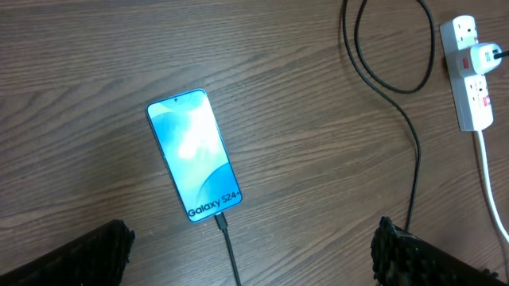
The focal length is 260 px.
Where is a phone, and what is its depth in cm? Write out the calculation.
Pixel: (180, 114)
Edge pixels: (173, 96), (217, 213)
Apparent span = sqrt((217 - 173)**2 + (213 - 96)**2) = 125 px
True span ~ 15.7 cm
Distance from the camera = focal length * true span / apparent span = 260 * 15.7 / 125 = 32.7 cm
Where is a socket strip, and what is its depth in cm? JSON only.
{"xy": [458, 30], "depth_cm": 44.5}
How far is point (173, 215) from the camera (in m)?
0.324
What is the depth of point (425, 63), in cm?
45.8
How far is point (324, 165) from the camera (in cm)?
39.3
